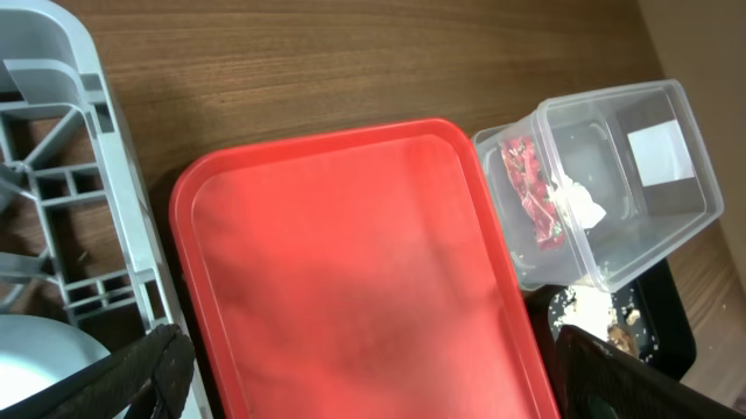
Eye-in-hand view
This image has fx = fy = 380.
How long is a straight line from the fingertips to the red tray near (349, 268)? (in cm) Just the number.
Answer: 23.2
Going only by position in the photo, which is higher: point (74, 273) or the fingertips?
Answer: point (74, 273)
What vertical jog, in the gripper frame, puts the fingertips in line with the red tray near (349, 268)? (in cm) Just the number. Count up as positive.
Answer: -11.6
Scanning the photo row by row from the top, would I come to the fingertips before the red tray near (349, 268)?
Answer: no
